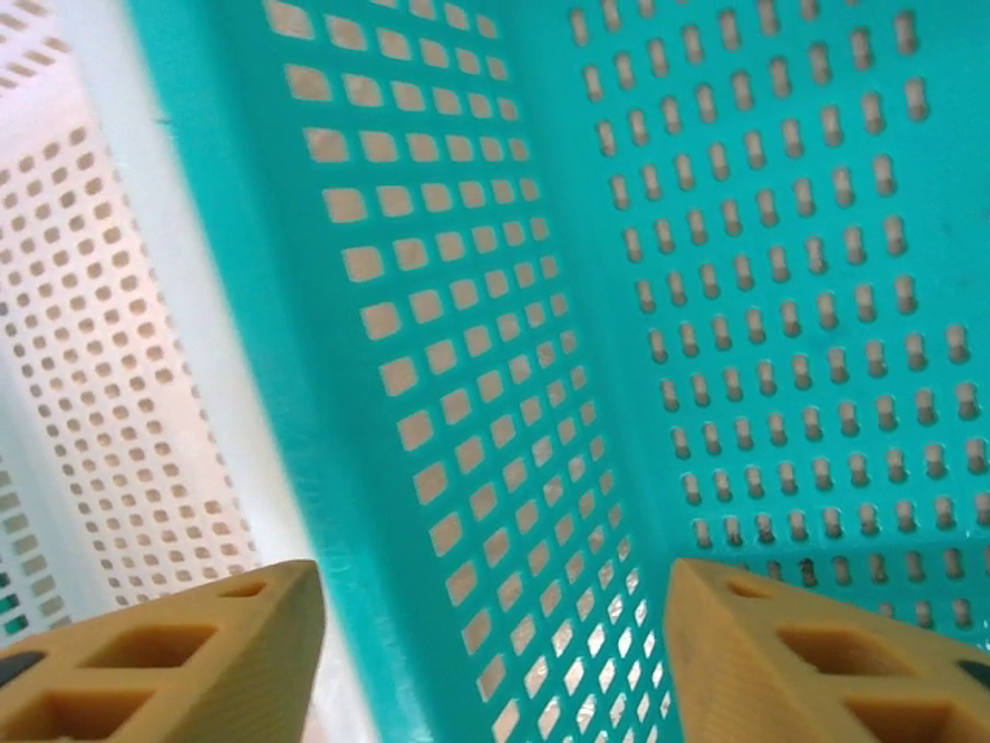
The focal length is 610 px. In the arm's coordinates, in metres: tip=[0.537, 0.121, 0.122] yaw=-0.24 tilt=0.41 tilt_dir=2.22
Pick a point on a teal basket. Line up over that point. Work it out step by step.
Teal basket: at (607, 287)
Spot straight below the gripper: (585, 442)
Offset right in the picture ≈ 0.000 m
Offset up in the picture ≈ 0.039 m
Picture right, in the arm's axes = (cos(yaw), sin(yaw)) = (cos(-0.24), sin(-0.24)) = (0.971, -0.238)
Picture up, in the arm's axes = (-sin(yaw), cos(yaw)) = (0.238, 0.971)
Move = offset right × picture right + offset up × picture up = 0.000 × (0.971, -0.238) + 0.039 × (0.238, 0.971) = (0.009, 0.038) m
Target = tip + move = (0.537, 0.121) + (0.009, 0.038) = (0.546, 0.159) m
Length of the move = √(0.009² + 0.038²) = 0.039 m
Lined up before the move (within 0.02 m)? 0.039 ≥ 0.02, so no
